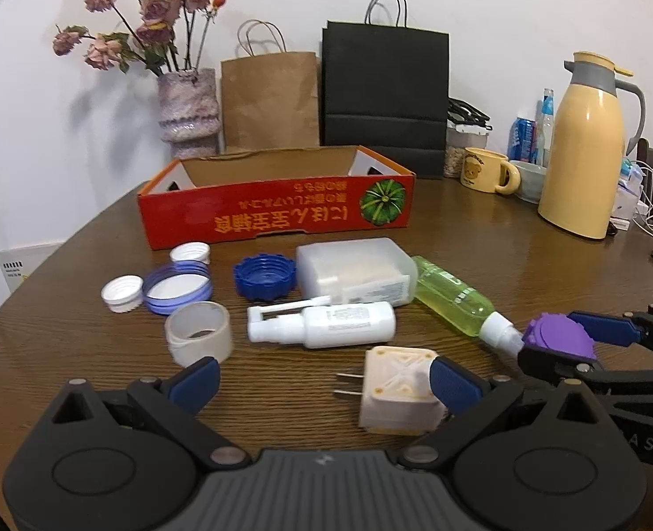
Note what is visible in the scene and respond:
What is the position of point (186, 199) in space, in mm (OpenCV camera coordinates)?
(-154, -74, 337)

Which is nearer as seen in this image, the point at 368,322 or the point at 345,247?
the point at 368,322

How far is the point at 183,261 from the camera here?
0.305 m

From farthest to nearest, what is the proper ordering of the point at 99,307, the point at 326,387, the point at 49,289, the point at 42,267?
the point at 42,267 → the point at 49,289 → the point at 99,307 → the point at 326,387

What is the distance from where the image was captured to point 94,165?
27.25 inches

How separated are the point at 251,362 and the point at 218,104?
2.110ft

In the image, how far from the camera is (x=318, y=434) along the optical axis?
0.539 ft

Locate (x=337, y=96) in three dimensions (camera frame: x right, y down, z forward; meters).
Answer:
(0.022, -0.329, 0.584)

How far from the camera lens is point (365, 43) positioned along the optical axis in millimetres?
538

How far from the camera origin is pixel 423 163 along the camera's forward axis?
651mm

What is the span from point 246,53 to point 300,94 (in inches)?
6.96

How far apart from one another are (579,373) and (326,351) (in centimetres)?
16.1

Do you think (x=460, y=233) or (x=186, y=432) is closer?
(x=186, y=432)

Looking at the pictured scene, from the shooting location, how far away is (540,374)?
0.487 feet

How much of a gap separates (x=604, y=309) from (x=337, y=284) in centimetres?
29.3

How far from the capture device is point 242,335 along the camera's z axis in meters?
0.235

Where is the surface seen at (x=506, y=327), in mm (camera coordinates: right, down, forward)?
(127, 43, 204)

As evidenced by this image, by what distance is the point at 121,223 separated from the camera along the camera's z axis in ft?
1.476

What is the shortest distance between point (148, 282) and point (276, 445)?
202 mm

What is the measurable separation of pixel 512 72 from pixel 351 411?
896mm

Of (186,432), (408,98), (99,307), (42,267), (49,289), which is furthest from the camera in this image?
(408,98)

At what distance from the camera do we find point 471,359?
8.30 inches

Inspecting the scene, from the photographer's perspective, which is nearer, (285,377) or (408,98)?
(285,377)
